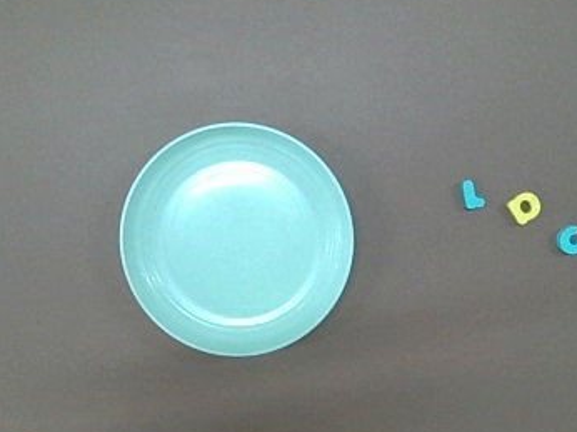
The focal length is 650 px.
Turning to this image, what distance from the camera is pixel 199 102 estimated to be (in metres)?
0.565

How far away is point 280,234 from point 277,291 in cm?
5.0

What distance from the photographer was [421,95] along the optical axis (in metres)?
0.571

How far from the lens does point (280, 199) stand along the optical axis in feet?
1.845

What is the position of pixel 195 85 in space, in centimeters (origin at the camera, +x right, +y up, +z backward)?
(-8.0, 11.0, -56.4)

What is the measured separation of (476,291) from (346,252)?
12.8cm

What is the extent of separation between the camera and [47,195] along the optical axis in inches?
22.14

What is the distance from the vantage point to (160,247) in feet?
1.827

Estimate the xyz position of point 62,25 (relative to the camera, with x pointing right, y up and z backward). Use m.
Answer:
(-0.192, 0.161, -0.558)

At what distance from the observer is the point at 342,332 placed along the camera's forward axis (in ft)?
1.889

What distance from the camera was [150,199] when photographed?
55.1 cm

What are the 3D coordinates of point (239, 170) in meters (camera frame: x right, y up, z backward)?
(-0.043, 0.038, -0.560)

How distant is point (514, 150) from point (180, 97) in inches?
11.53

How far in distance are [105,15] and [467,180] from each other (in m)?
0.342

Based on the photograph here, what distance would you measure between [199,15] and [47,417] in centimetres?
38.1

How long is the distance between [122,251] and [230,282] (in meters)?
0.097

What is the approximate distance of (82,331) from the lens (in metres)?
0.567

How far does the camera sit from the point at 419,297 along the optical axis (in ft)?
1.893
